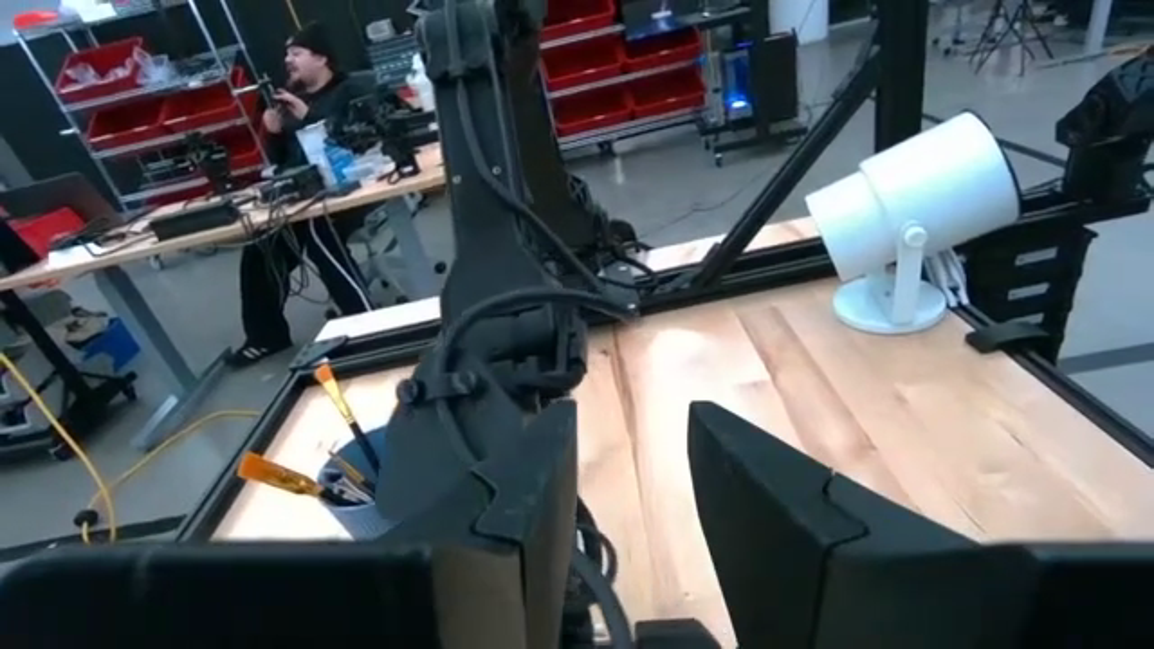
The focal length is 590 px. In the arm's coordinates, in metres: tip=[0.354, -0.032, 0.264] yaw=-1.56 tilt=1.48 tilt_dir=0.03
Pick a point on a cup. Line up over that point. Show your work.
Cup: pixel (357, 516)
Spot straight below the gripper: below the image
Offset right in the image ~ -0.187 m
Offset up in the image ~ 0.185 m
Image right, in the arm's axes = (cos(yaw), sin(yaw)) = (cos(-1.56), sin(-1.56)) = (0.011, -1.000)
Image up, in the arm's axes = (-sin(yaw), cos(yaw)) = (1.000, 0.011)
Move = offset right * image right + offset up * image up = -0.187 * (0.011, -1.000) + 0.185 * (1.000, 0.011) = (0.183, 0.189) m
Target = tip + move = (0.354, -0.032) + (0.183, 0.189) = (0.537, 0.157) m
Length of the move = sqrt(0.183**2 + 0.189**2) = 0.263 m
Already lined up (within 0.02 m)? 0.263 >= 0.02, so no
